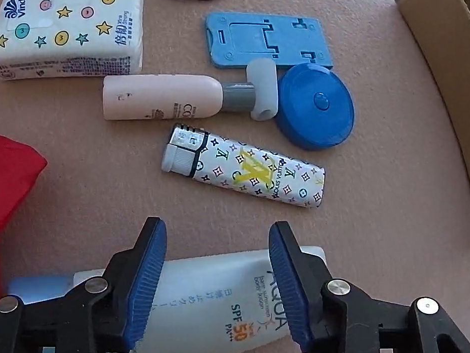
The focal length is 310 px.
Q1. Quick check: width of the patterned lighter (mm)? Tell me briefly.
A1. I'd estimate 22 millimetres.

